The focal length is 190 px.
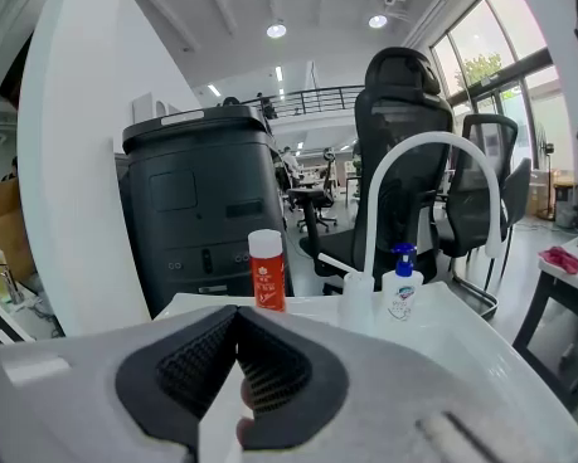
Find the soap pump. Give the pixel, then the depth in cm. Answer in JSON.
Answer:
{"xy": [401, 291], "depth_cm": 32.9}

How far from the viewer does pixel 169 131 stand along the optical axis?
1.433 feet

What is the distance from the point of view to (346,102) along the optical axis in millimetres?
4519

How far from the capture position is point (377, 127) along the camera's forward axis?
0.483 m

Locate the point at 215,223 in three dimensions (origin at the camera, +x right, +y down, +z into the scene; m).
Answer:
(-0.224, -0.024, 0.560)

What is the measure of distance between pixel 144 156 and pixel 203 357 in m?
0.642

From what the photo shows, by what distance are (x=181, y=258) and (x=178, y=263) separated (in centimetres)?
2.4

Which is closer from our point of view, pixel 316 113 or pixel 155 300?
pixel 155 300

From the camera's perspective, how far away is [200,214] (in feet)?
1.777

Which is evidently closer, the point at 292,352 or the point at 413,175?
the point at 292,352

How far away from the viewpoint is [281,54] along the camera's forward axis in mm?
3901

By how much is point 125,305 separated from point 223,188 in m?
0.488

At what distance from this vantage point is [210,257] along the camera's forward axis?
0.577 meters

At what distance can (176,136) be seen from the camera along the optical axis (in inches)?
18.37

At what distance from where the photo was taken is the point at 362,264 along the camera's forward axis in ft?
2.066

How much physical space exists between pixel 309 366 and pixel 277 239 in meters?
0.262

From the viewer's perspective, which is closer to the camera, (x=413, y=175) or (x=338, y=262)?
(x=338, y=262)

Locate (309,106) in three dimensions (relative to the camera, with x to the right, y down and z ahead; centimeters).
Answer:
(69.4, -339.1, 472.5)
